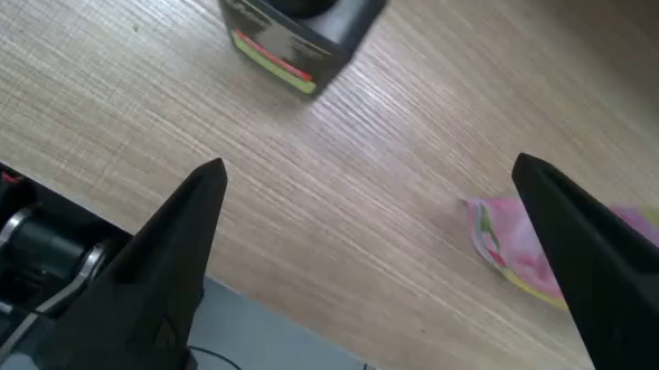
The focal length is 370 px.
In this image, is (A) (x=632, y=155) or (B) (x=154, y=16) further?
(A) (x=632, y=155)

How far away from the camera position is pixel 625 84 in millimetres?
260

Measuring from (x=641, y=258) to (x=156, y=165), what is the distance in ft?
0.68

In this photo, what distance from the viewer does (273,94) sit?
21.2 centimetres

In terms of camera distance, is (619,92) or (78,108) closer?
(78,108)

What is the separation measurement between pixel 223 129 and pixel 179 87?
3.2cm

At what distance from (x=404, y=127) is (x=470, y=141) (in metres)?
0.05

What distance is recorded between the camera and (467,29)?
235 millimetres

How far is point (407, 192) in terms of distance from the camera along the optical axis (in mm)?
229

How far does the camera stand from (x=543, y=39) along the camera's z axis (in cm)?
24.6

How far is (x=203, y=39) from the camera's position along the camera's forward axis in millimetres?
204

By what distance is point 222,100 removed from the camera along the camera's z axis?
207mm

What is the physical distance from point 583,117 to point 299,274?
0.740 feet

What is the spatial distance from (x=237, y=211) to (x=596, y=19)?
0.920ft

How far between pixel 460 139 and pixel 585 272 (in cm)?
16.3

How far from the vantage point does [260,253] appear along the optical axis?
21.3 centimetres

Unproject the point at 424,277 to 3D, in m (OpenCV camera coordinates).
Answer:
(0.061, 0.060, 0.233)

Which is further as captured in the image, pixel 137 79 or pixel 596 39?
pixel 596 39

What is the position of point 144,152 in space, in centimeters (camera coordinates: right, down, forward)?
(-10.1, -1.8, 20.0)

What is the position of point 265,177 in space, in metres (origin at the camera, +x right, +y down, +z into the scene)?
(-0.037, -0.005, 0.212)

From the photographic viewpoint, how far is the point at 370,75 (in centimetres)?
22.3
